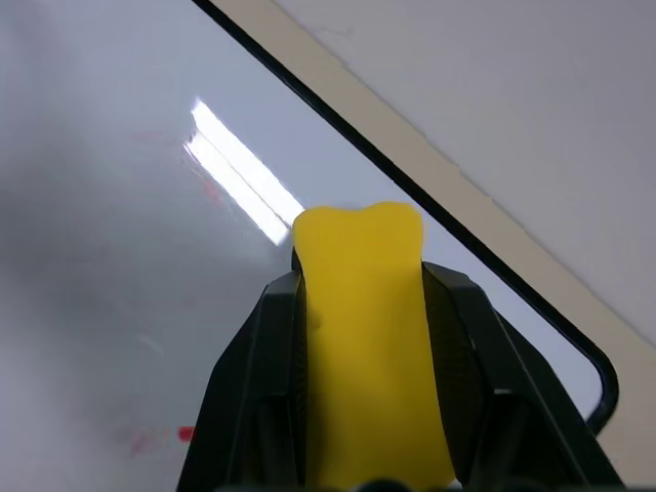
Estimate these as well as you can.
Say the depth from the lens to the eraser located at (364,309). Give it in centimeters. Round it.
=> 9
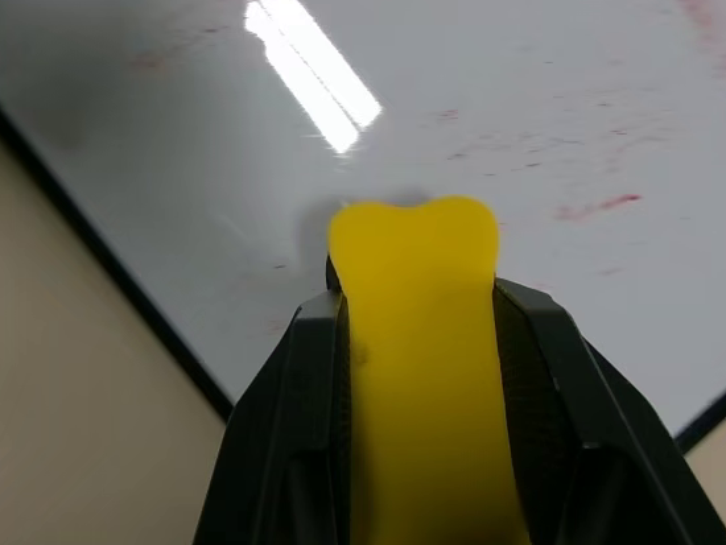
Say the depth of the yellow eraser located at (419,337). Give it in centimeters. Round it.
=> 9
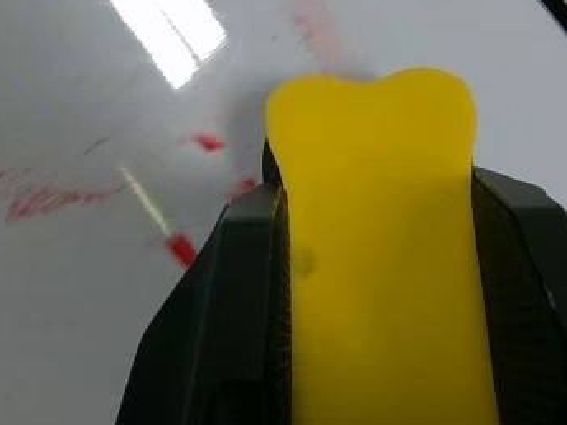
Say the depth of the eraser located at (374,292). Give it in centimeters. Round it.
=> 9
